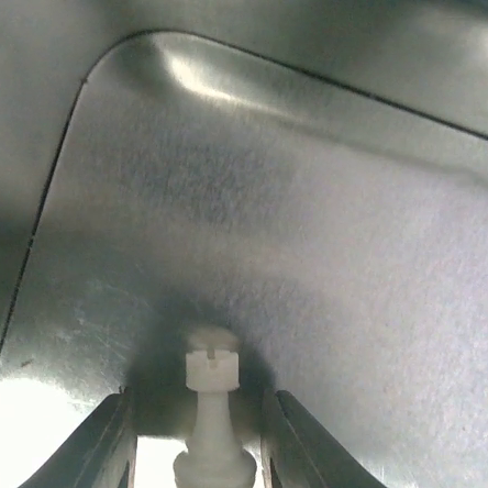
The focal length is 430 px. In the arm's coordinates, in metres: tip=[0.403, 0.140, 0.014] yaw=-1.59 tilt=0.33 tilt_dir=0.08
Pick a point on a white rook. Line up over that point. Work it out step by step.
White rook: at (212, 430)
Spot straight below the gripper: (198, 414)
Gap right in the picture ≈ 0.004 m
Gap up in the picture ≈ 0.001 m
Picture right, in the arm's axes = (cos(yaw), sin(yaw)) = (cos(-1.59), sin(-1.59)) = (-0.019, -1.000)
Picture up, in the arm's axes = (-sin(yaw), cos(yaw)) = (1.000, -0.019)
Move = gap right · picture right + gap up · picture up = 0.004 · (-0.019, -1.000) + 0.001 · (1.000, -0.019) = (0.001, -0.004) m
New position = tip + move = (0.403, 0.140) + (0.001, -0.004) = (0.404, 0.136) m
Distance to move = √(0.001² + (-0.004)²) = 0.004 m
Already lined up (within 0.02 m)? 0.004 < 0.02, so yes
